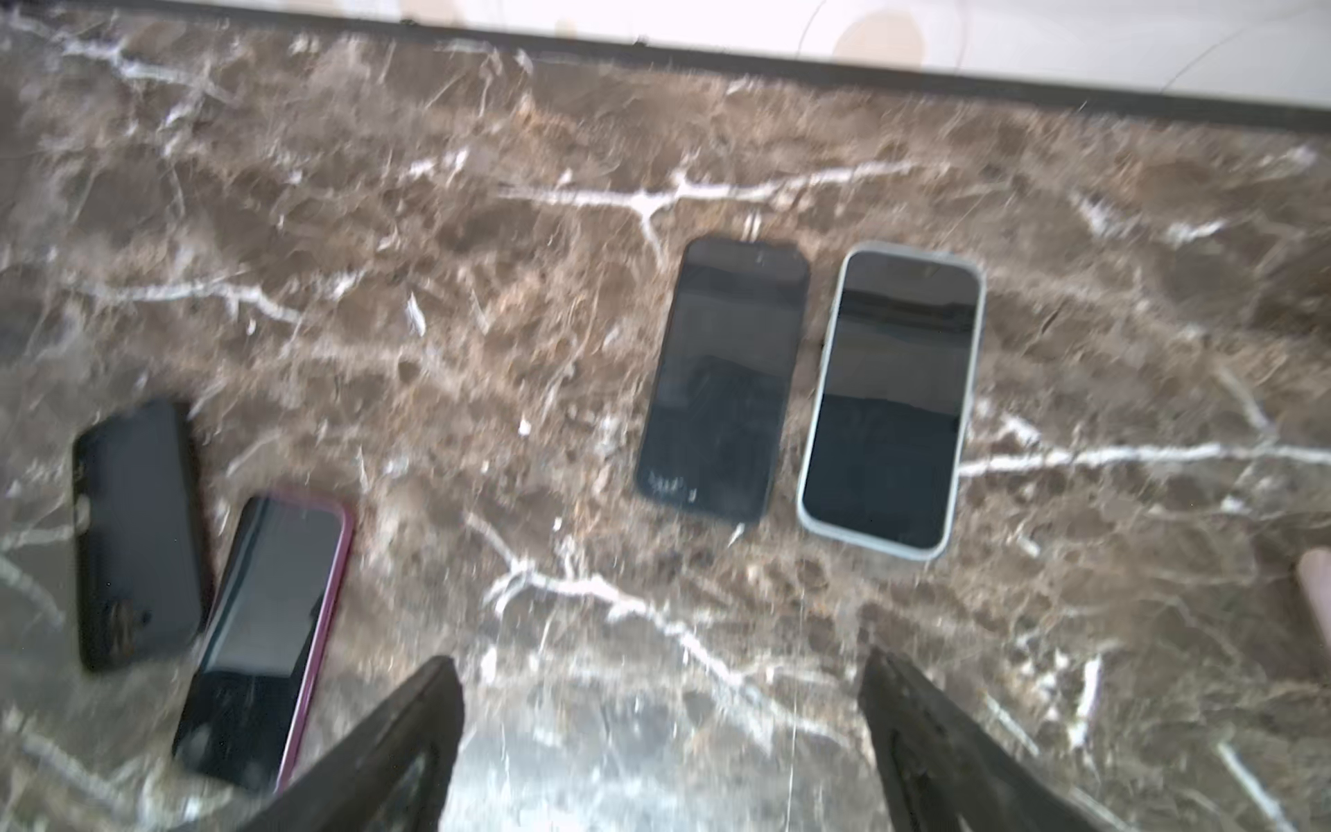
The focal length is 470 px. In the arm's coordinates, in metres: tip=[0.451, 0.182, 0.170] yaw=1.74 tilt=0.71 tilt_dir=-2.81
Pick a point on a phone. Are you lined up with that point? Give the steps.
Phone: at (908, 310)
Spot straight below the gripper: (701, 586)
Gap right in the picture ≈ 0.114 m
Gap up in the picture ≈ 0.134 m
Picture right, in the arm's axes = (cos(yaw), sin(yaw)) = (cos(1.74), sin(1.74)) = (-0.168, 0.986)
Picture up, in the arm's axes = (-sin(yaw), cos(yaw)) = (-0.986, -0.168)
Move = gap right × picture right + gap up × picture up = 0.114 × (-0.168, 0.986) + 0.134 × (-0.986, -0.168) = (-0.151, 0.090) m
Goal = tip + move = (0.451, 0.182) + (-0.151, 0.090) = (0.300, 0.272) m
Distance to move = √((-0.151)² + 0.090²) = 0.176 m
Lined up (within 0.02 m)? 0.176 ≥ 0.02, so no
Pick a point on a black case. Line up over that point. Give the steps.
Black case: at (141, 567)
Spot straight below the gripper: (701, 586)
Gap right in the picture ≈ -0.345 m
Gap up in the picture ≈ 0.007 m
Picture right, in the arm's axes = (cos(yaw), sin(yaw)) = (cos(1.74), sin(1.74)) = (-0.168, 0.986)
Picture up, in the arm's axes = (-sin(yaw), cos(yaw)) = (-0.986, -0.168)
Move = gap right × picture right + gap up × picture up = -0.345 × (-0.168, 0.986) + 0.007 × (-0.986, -0.168) = (0.051, -0.341) m
Goal = tip + move = (0.451, 0.182) + (0.051, -0.341) = (0.502, -0.159) m
Distance to move = √(0.051² + (-0.341)²) = 0.345 m
Lined up already (within 0.02 m)? 0.345 ≥ 0.02, so no
